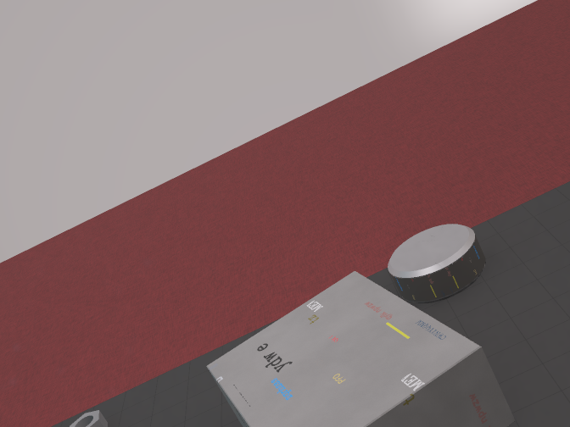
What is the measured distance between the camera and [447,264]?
73.8 centimetres

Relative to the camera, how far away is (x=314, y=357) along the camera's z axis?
25.02 inches

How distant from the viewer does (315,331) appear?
67.0 cm

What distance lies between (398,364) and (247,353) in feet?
0.518

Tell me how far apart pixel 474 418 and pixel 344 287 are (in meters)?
0.188

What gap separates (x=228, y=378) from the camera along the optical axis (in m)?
0.668

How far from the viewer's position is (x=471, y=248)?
0.748 m

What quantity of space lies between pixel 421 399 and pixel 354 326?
117mm

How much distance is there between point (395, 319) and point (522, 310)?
0.121 m

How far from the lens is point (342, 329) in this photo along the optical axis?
2.140ft

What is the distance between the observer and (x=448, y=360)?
551 mm

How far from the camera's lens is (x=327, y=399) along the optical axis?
0.577 metres

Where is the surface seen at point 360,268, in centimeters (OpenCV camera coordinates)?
(25.9, 19.1, 295.0)

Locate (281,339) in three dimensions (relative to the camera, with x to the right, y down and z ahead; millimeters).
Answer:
(-3, 101, 685)

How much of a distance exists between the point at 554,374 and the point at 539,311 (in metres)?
0.085

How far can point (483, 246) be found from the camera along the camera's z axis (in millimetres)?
806

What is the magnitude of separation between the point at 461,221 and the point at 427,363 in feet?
7.902

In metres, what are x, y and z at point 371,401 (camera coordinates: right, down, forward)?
(0.056, 0.121, 0.551)
